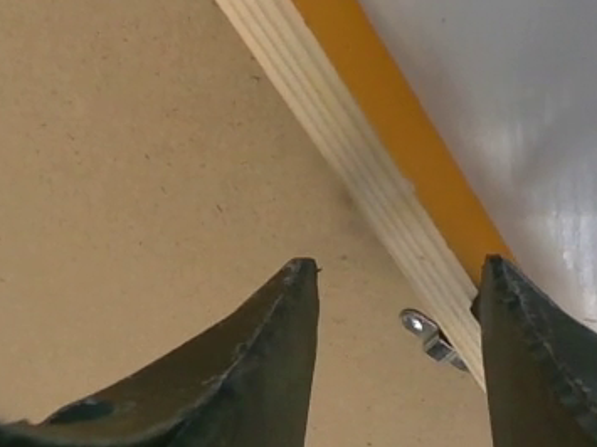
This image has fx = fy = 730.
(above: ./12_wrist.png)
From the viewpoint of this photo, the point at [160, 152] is 18.4 cm away.
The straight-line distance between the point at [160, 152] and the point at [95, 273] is 6.8 cm.
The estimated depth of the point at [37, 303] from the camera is 26.5 cm.
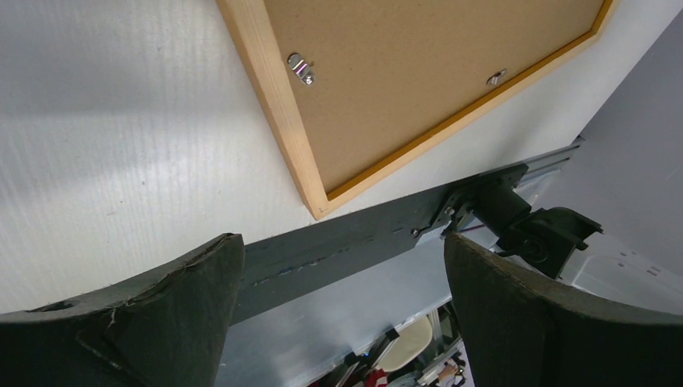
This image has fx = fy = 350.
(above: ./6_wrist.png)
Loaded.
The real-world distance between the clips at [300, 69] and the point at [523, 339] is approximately 15.6 cm.
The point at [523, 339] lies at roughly 8.1 cm from the camera.
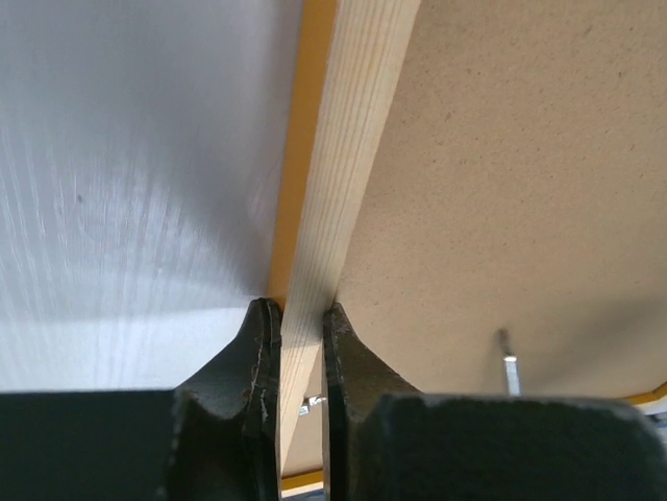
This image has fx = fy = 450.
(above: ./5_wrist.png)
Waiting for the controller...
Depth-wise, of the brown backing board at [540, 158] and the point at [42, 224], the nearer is the point at [42, 224].
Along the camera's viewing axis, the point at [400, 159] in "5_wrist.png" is 11.2 cm out.
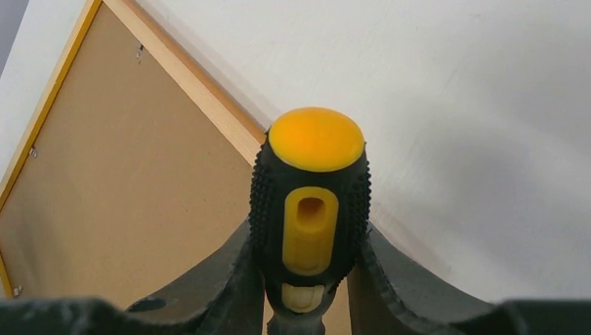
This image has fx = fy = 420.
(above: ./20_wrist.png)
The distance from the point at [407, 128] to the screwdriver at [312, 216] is 13.1 cm.
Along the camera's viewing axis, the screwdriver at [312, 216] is 10.5 cm out.
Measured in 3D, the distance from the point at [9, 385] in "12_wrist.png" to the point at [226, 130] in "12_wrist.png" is 20.0 cm.
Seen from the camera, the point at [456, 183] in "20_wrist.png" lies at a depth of 19.9 cm.
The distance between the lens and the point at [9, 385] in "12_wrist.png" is 31.9 cm.
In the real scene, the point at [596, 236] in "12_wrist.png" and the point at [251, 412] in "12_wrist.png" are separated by 9.4 cm, point to point.
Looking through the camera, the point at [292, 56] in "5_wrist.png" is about 8.8 cm away.
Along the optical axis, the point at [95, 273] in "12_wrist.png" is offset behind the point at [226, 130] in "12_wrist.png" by 6.6 cm.
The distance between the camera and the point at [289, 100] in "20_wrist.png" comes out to 27.1 cm.
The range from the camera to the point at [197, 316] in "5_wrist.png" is 14.6 cm.
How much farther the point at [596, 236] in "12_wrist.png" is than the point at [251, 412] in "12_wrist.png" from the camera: 6.2 cm.
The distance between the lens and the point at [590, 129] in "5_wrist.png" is 12.2 cm.
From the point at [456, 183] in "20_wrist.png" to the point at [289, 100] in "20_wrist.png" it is 11.9 cm.
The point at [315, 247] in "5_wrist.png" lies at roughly 11.3 cm from the camera.
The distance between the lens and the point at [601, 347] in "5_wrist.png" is 24.7 cm.
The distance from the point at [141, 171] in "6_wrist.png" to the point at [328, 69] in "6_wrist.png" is 11.5 cm.
